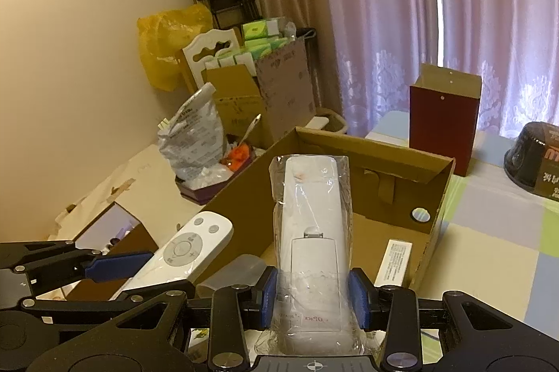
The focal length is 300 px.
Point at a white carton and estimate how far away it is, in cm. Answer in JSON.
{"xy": [394, 261], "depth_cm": 27.9}
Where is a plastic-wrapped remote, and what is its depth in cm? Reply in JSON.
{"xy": [311, 227], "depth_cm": 15.8}
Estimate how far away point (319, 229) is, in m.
0.16
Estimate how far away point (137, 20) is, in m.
1.00
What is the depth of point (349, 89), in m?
1.61
